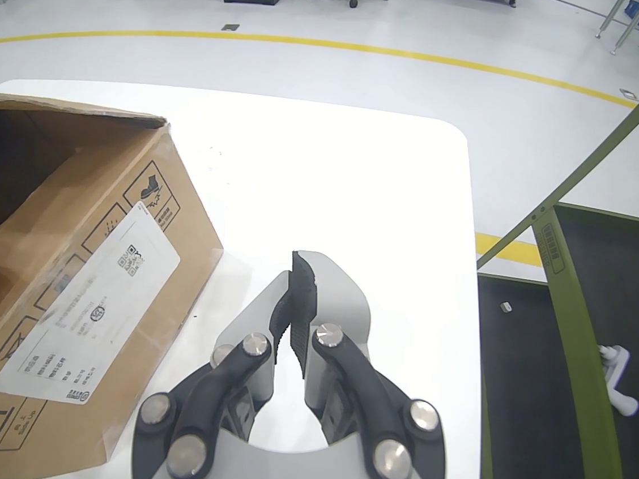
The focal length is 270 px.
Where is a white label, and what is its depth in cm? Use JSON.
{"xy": [68, 352], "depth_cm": 16.1}
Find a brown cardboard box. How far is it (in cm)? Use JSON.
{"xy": [58, 196], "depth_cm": 15.8}
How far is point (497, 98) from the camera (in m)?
1.48
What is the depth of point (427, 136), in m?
0.40
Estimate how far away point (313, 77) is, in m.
1.57
